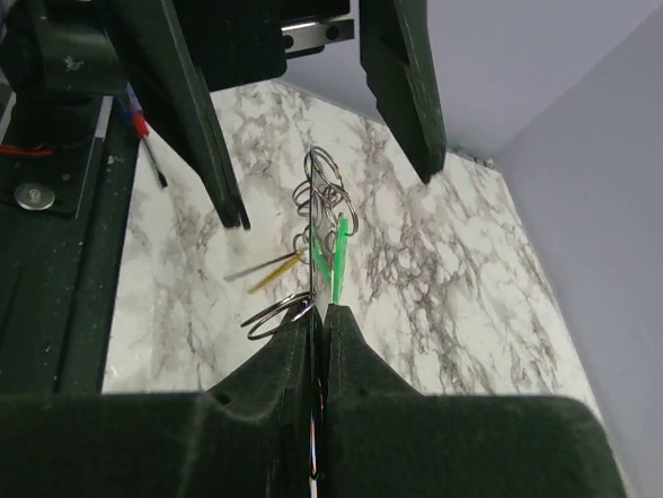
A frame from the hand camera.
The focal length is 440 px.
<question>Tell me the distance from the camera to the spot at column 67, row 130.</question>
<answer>That's 42.6 centimeters.</answer>
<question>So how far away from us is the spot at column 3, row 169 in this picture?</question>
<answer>Looks like 40.3 centimeters.</answer>
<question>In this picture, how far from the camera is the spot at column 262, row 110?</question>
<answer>Maybe 64.2 centimeters.</answer>
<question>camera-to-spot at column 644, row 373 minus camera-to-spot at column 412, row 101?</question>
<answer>The spot at column 644, row 373 sits 51.0 centimeters further back.</answer>
